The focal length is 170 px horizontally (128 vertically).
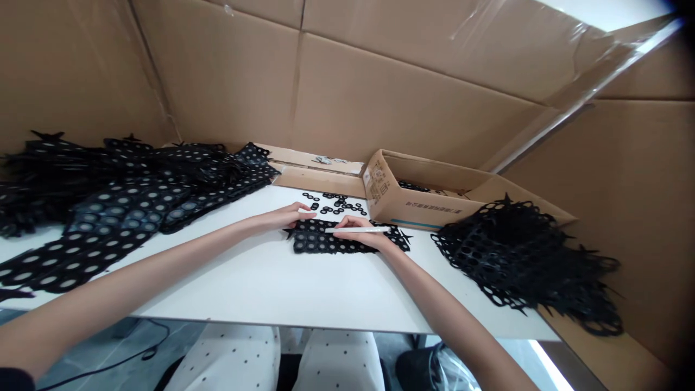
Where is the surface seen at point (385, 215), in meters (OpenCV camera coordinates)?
(0.116, 0.071, 0.437)

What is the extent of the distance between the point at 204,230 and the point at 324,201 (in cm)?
28.4

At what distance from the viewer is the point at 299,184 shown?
539 mm

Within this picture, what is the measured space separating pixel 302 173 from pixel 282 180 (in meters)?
0.097

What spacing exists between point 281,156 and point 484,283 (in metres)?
0.784

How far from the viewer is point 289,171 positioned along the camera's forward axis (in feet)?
1.982

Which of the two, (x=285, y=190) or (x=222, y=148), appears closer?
(x=285, y=190)

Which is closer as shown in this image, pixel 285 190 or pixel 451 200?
pixel 451 200

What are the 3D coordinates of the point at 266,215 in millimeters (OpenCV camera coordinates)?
(-127, 48, 294)

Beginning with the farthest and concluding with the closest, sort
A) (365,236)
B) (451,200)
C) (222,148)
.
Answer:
(222,148), (451,200), (365,236)

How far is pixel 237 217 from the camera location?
1.181 ft

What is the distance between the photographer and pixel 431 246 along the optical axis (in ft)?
1.431

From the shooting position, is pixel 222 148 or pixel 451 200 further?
pixel 222 148

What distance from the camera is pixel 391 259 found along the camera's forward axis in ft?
1.079

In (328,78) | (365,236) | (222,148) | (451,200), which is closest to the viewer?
(365,236)

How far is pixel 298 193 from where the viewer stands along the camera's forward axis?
1.658 feet

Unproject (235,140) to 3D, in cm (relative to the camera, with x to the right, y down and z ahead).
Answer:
(-35.4, -24.3, 57.3)

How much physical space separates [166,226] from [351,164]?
25.80 inches

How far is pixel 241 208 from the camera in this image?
0.390m

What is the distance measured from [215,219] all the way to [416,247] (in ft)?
1.509

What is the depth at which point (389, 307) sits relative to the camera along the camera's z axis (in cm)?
28.0

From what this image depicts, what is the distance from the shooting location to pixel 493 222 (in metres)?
0.409

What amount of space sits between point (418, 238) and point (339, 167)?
1.537ft
